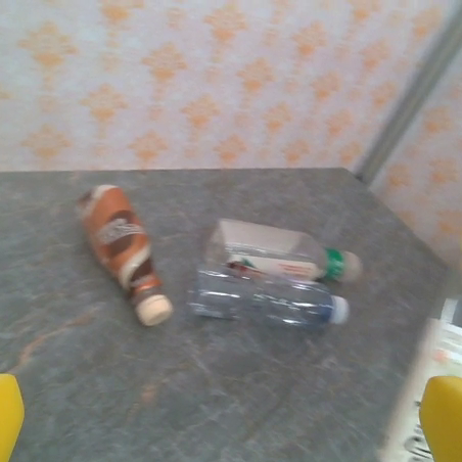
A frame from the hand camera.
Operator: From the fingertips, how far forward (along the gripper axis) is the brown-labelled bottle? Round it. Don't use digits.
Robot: thirty centimetres
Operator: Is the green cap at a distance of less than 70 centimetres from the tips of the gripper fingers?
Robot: yes
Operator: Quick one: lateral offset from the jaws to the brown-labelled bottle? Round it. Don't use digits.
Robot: left ten centimetres
